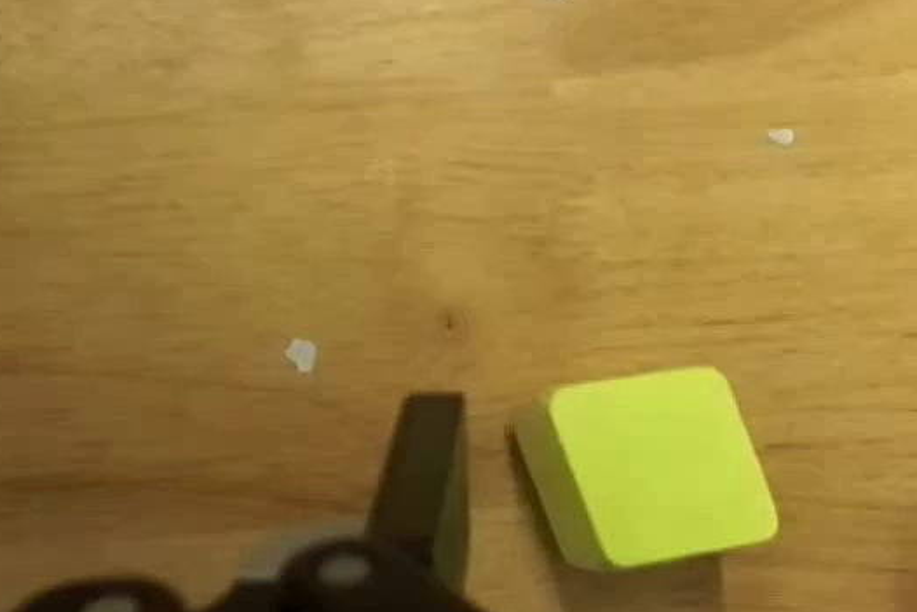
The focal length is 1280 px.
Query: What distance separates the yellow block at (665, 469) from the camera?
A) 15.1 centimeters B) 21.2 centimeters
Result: B
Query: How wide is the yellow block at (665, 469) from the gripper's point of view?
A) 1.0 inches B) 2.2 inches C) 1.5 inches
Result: C
